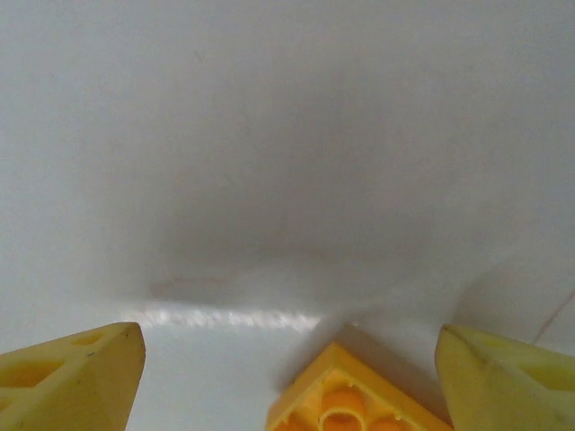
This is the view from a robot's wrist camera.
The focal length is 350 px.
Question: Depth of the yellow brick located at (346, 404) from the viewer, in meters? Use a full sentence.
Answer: The distance between the lens and the yellow brick located at (346, 404) is 0.097 m.

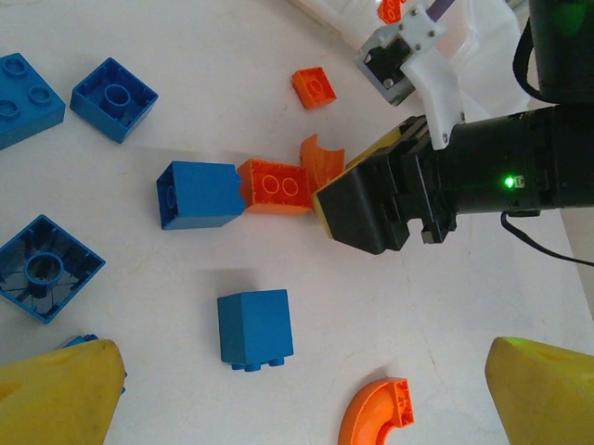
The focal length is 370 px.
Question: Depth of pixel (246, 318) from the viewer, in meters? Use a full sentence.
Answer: The distance between the lens and pixel (246, 318) is 0.200 m.

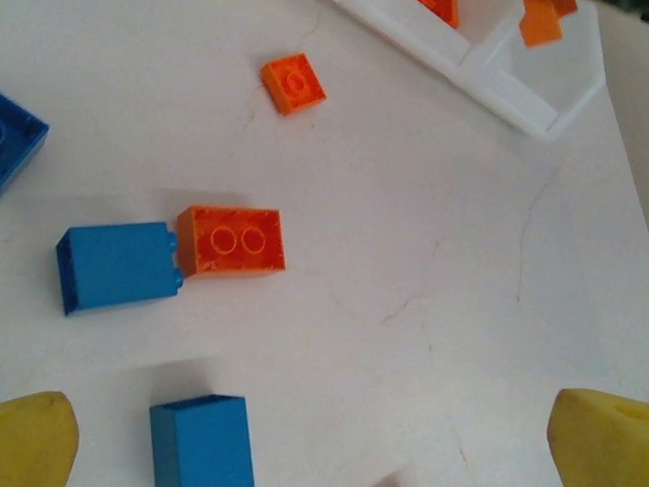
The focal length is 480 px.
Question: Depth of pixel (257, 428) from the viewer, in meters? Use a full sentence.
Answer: The distance between the lens and pixel (257, 428) is 0.234 m.

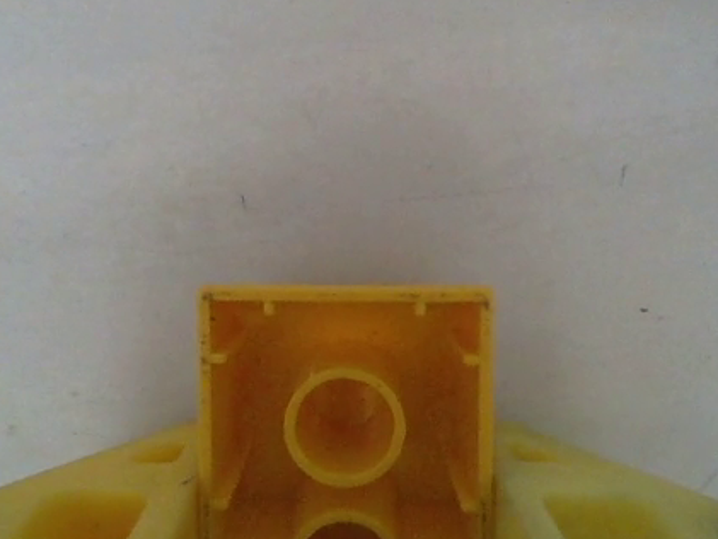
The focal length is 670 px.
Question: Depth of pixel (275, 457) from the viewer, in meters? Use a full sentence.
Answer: The distance between the lens and pixel (275, 457) is 0.085 m.

